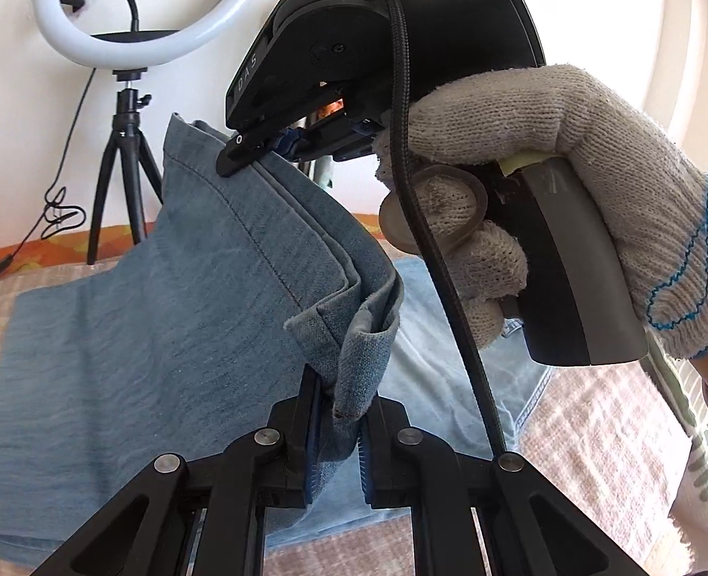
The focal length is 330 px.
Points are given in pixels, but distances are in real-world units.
Let me check the distance from the point at (167,35) to the point at (394,483). Use a full sentence.

The 3D distance between the point at (167,35) and the point at (394,483) comes to 0.451 metres.

Let me check the distance from the point at (427,371) to the point at (387,426). Use a full sentence.

The 3D distance between the point at (427,371) and the point at (387,426) comes to 0.224 metres.

Let me check the distance from the point at (516,410) to the point at (183,96). Use a full sentence.

The 3D distance between the point at (516,410) and the point at (183,96) comes to 0.554 metres.

Which of these two is further from the camera: the point at (394,483), the point at (183,96)? Use a full sentence.

Of the point at (394,483) and the point at (183,96), the camera is farther from the point at (183,96).

Checking: how far is the point at (261,445) from my camera right now? Use a full sentence.

From the viewpoint of this photo, the point at (261,445) is 0.073 metres away.

From where this photo was taken, how far away is the point at (516,410)? Use a full sentence.

The point at (516,410) lies at roughly 0.286 metres from the camera.

Identify whichever of the point at (167,35) and the point at (387,426) lies farther from the camera. Use a full sentence.

Of the point at (167,35) and the point at (387,426), the one farther from the camera is the point at (167,35).

distance from camera to the point at (427,371)? Use a full sentence.

In camera coordinates, the point at (427,371) has a depth of 0.298 metres.

